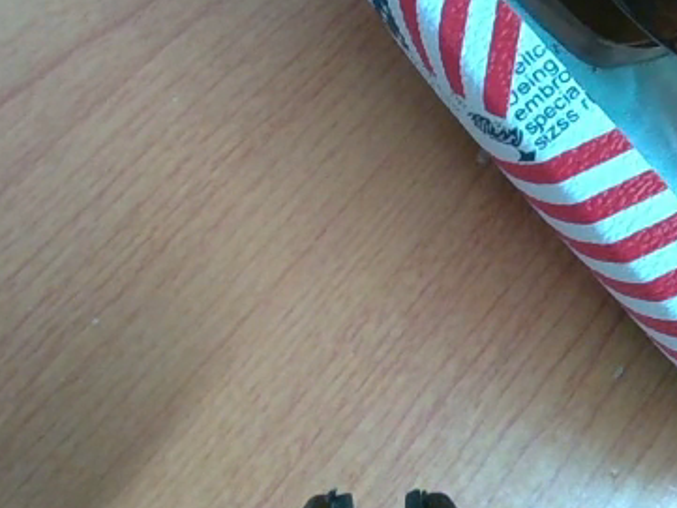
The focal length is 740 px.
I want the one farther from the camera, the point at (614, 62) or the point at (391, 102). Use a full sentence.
Checking the point at (614, 62) against the point at (391, 102), the farther from the camera turns out to be the point at (391, 102).
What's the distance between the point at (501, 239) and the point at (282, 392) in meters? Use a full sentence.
The point at (282, 392) lies at a distance from the point at (501, 239) of about 0.06 meters.
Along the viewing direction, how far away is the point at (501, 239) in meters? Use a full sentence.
The distance between the lens and the point at (501, 239) is 0.16 meters.
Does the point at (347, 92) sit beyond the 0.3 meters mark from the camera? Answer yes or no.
No
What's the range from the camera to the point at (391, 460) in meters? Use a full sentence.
The point at (391, 460) lies at roughly 0.14 meters from the camera.
